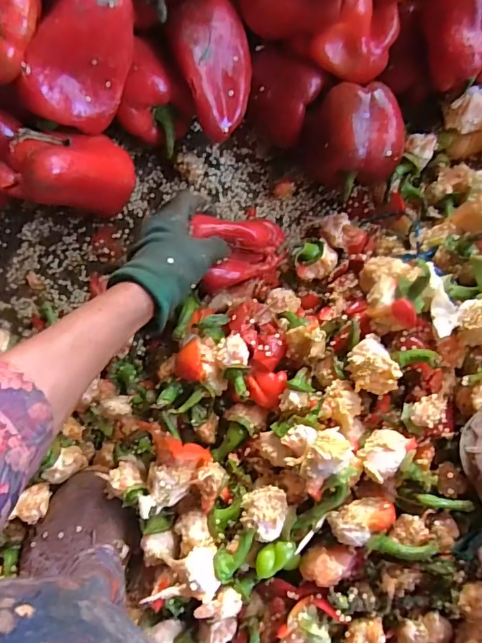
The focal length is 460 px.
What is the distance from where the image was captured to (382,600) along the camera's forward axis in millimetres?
358

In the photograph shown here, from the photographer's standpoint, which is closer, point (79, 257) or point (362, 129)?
point (362, 129)

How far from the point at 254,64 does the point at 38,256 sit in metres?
0.284

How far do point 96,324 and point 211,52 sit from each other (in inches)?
9.88

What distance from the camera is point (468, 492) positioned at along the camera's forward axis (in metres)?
0.366

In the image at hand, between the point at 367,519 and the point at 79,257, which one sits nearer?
the point at 367,519

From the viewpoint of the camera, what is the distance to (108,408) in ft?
1.396

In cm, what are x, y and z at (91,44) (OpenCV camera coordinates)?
(-11.4, -21.1, 36.6)

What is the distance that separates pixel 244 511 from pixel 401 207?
32.9 centimetres

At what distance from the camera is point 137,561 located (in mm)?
425

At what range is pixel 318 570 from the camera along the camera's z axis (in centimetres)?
35.7

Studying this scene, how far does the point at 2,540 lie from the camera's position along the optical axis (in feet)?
1.362

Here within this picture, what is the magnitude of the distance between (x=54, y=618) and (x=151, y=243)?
30.0cm

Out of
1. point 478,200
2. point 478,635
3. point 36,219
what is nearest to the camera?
point 478,635

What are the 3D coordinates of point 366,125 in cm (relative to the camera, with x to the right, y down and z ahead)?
(11.3, -17.5, 41.3)

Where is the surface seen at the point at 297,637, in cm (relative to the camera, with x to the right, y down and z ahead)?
(4.6, 25.7, 35.6)

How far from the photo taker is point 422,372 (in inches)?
15.33

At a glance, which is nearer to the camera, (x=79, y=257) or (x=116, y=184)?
(x=116, y=184)

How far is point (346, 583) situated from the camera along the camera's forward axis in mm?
371

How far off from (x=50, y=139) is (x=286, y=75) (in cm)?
21.5

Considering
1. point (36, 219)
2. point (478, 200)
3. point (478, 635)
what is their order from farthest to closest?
point (36, 219) > point (478, 200) > point (478, 635)

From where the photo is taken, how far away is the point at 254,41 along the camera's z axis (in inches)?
16.64
